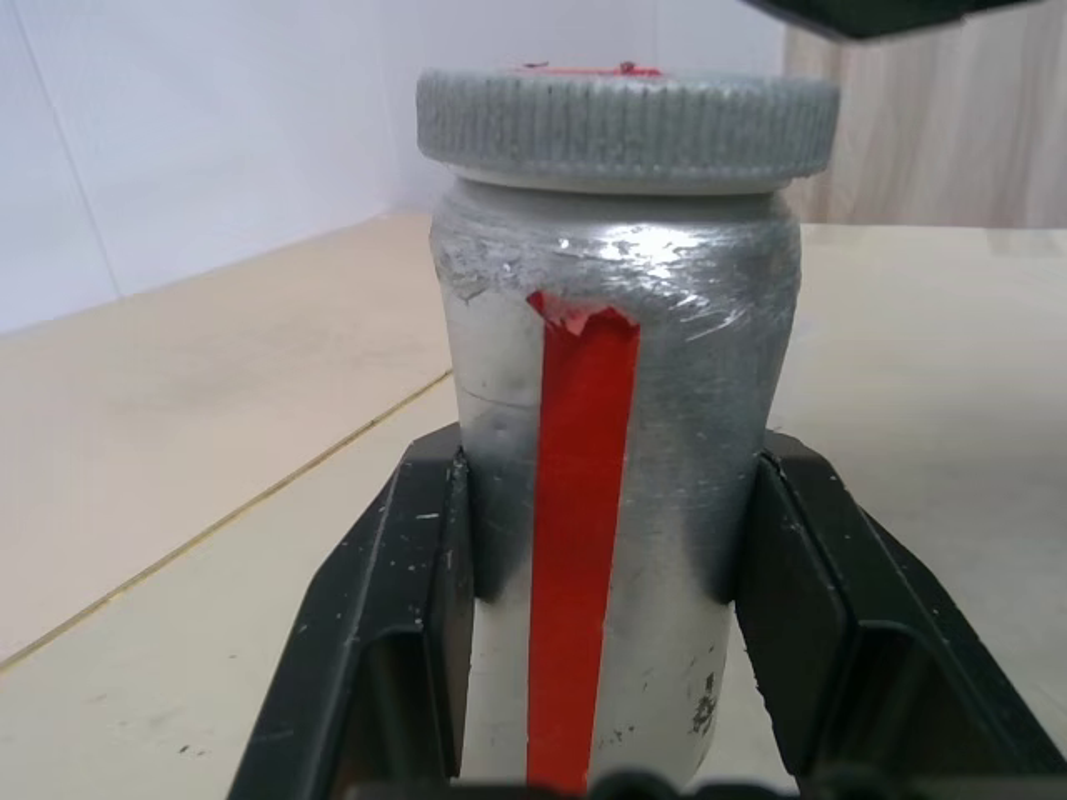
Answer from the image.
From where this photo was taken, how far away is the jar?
6.9 centimeters
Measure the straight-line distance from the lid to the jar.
3.7 centimeters
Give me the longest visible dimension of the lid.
4.2 centimeters
